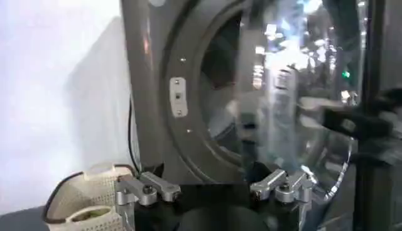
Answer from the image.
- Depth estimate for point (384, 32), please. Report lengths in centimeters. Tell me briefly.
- Roughly 58.9 cm from the viewpoint.
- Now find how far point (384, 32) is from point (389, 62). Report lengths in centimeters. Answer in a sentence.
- I'd say 8.7 cm.
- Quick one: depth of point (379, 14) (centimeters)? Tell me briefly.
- Roughly 58.1 cm.
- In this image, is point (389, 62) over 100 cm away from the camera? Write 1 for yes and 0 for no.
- 0
